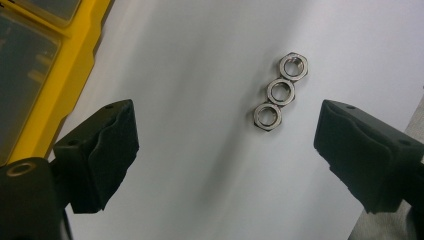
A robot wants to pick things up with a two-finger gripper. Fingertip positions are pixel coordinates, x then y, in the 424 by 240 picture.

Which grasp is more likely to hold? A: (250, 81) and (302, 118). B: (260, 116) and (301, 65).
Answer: A

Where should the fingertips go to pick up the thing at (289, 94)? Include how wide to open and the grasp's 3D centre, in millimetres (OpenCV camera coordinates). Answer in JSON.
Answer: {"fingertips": [[254, 81], [305, 105]], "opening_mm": 44, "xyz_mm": [55, -21, 173]}

